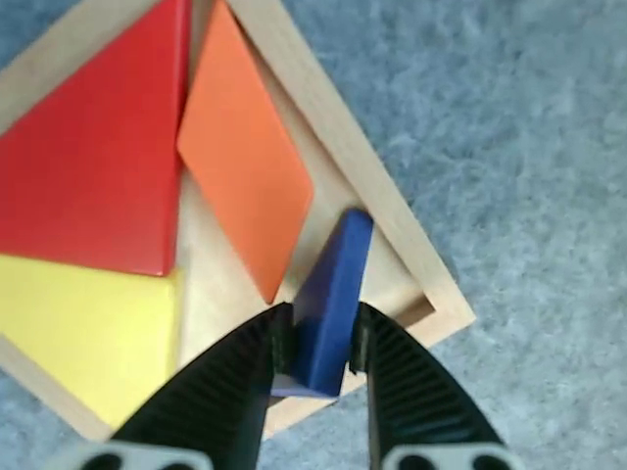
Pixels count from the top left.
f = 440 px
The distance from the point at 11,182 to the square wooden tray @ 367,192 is 8.7 centimeters.
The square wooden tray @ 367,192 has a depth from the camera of 11.4 centimeters.
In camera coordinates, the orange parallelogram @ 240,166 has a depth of 10.7 centimeters.
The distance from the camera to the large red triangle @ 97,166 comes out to 10.5 centimeters.
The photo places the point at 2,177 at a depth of 10.5 centimeters.
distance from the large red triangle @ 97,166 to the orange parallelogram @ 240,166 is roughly 3.4 centimeters
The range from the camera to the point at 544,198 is 12.4 centimeters.
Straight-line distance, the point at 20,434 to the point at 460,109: 17.1 centimeters.
